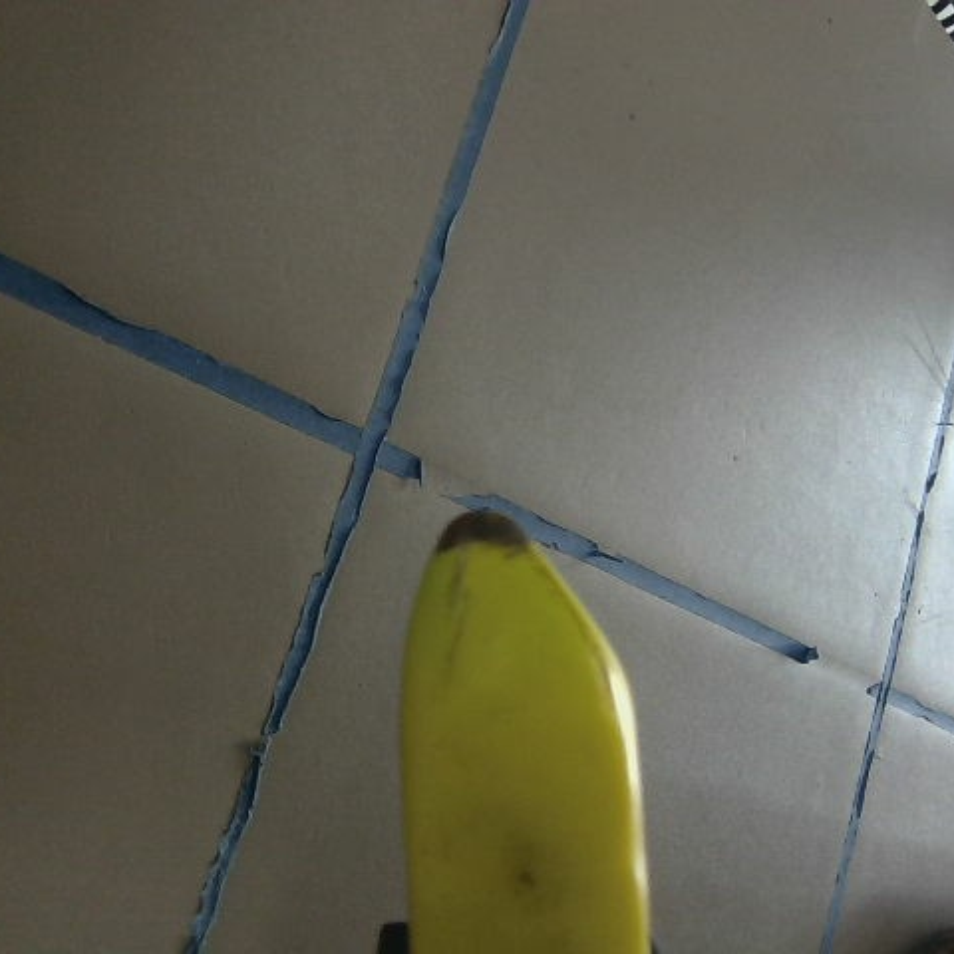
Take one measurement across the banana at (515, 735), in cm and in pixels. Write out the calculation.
True size: about 3.2 cm
Edge pixels: (403, 742), (635, 728)
Apparent size = sqrt((635 - 403)^2 + (742 - 728)^2) = 232 px
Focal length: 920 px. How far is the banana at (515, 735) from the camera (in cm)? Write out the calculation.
Depth = focal length * true size / apparent size = 920 * 3.2 / 232 = 12.7 cm
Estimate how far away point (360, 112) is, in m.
0.322
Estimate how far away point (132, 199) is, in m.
0.276
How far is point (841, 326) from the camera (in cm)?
51.3
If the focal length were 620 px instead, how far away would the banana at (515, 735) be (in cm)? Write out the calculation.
Depth = focal length * true size / apparent size = 620 * 3.2 / 232 = 8.6 cm
